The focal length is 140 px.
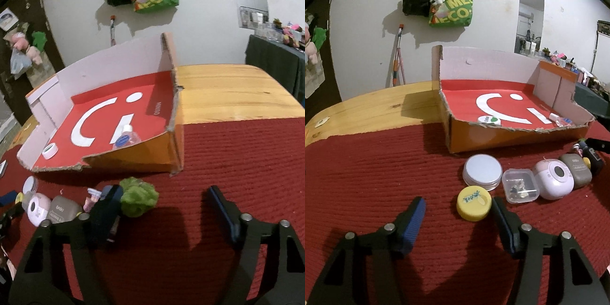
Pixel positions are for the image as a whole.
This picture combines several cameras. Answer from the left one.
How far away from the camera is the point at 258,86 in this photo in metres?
0.218

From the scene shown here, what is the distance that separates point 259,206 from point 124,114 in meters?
0.225

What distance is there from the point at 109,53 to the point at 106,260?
32.5cm

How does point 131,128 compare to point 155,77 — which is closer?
point 131,128

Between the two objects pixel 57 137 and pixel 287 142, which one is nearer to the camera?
pixel 287 142

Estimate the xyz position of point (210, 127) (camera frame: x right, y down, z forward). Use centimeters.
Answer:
(7.2, -3.1, 17.0)

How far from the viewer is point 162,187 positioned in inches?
5.36

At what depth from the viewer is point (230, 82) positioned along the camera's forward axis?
9.59 inches

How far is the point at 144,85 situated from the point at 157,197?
23.4 cm

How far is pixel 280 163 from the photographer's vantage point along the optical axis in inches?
4.37

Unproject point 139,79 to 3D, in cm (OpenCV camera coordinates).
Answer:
(-2.9, -14.6, 26.8)

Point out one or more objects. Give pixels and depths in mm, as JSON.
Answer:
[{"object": "green fuzzy toy", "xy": [140, 199], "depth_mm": 111}]

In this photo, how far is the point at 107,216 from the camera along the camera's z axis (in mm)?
84

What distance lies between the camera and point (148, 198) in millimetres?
114

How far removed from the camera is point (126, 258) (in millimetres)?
99

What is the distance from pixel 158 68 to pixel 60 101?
243 mm

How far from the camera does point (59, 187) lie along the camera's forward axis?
170 mm

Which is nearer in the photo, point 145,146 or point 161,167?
point 145,146
